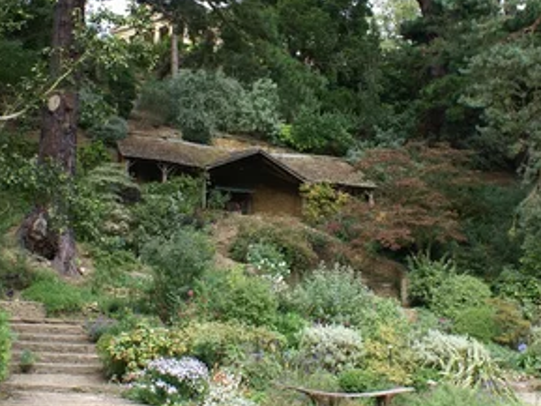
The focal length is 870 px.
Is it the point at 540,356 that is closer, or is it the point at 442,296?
the point at 540,356

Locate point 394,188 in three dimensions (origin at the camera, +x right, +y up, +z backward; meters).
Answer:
(2.97, 0.37, -21.01)

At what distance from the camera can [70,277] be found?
55.7ft

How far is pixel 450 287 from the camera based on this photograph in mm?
17996

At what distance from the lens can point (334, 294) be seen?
14.7 m

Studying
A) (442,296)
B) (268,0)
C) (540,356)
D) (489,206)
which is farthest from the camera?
(268,0)

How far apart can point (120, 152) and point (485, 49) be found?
10.8 meters

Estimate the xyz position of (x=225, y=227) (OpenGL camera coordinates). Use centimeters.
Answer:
(-117, -62, -2272)

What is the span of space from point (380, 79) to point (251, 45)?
15.8 meters

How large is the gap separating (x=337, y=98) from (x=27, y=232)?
17.4m

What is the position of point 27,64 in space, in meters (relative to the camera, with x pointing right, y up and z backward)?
(-5.60, 3.19, -19.93)

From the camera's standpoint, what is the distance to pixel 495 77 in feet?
64.3

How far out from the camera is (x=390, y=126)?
31.6 meters

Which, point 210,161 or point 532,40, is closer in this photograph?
point 532,40

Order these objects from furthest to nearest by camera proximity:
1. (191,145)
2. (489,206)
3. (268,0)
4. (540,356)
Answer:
1. (268,0)
2. (191,145)
3. (489,206)
4. (540,356)

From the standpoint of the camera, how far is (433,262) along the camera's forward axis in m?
20.3

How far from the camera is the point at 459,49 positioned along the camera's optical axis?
23.7 m

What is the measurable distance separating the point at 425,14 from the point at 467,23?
6929mm

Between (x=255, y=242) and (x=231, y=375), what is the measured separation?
30.5ft

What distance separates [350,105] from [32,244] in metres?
17.8

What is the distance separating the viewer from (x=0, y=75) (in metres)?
19.4

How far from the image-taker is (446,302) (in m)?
17.5

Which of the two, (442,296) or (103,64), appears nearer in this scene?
(103,64)
